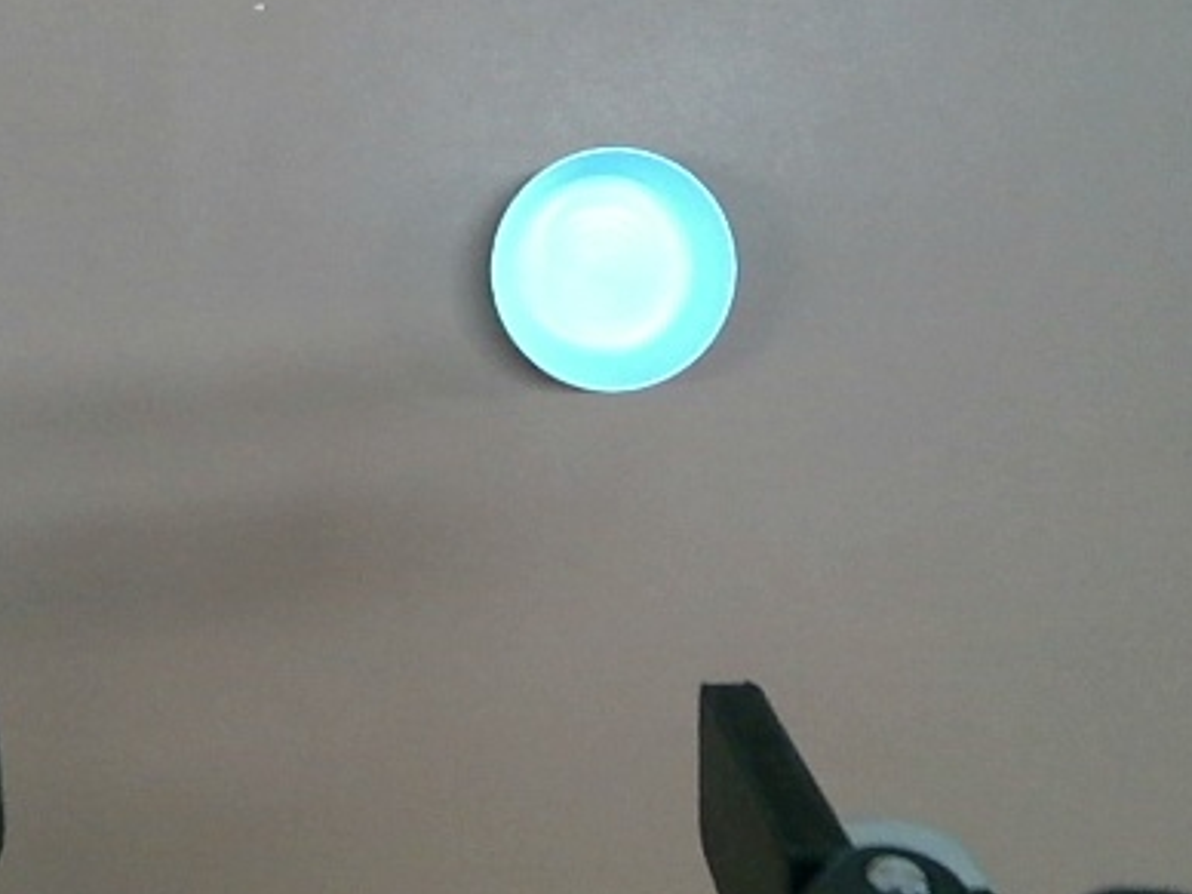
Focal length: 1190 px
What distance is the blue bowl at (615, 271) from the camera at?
62.2cm.
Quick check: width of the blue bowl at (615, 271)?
12.7cm.
